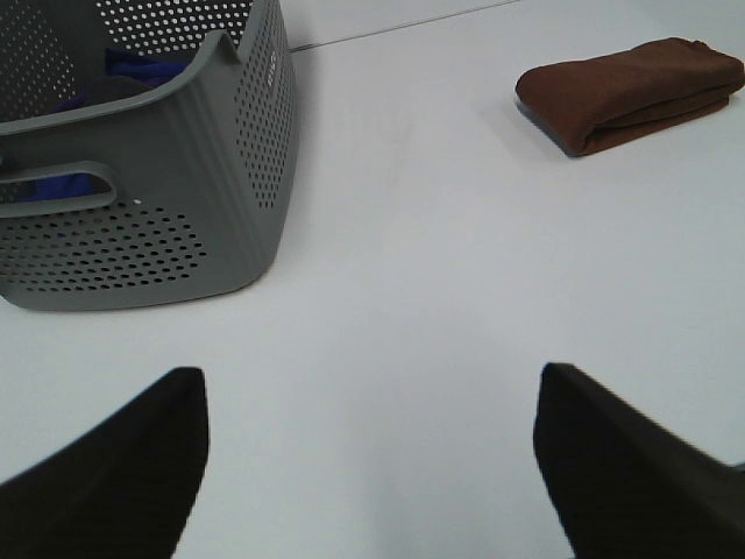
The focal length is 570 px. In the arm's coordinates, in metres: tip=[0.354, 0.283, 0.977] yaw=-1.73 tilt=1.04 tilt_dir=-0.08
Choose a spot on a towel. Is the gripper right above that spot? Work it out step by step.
Towel: at (598, 104)
Where the gripper would land: below the image
Offset right in the image ≈ 0.172 m
Offset up in the image ≈ 0.350 m
Image right, in the arm's axes = (cos(yaw), sin(yaw)) = (cos(-1.73), sin(-1.73)) = (-0.159, -0.987)
Image up, in the arm's axes = (-sin(yaw), cos(yaw)) = (0.987, -0.159)
Move = offset right · image right + offset up · image up = 0.172 · (-0.159, -0.987) + 0.350 · (0.987, -0.159) = (0.318, -0.225) m
Goal = tip + move = (0.354, 0.283) + (0.318, -0.225) = (0.672, 0.058) m
Length of the move = √(0.318² + (-0.225)²) = 0.390 m
Lined up (within 0.02 m)? 0.390 ≥ 0.02, so no
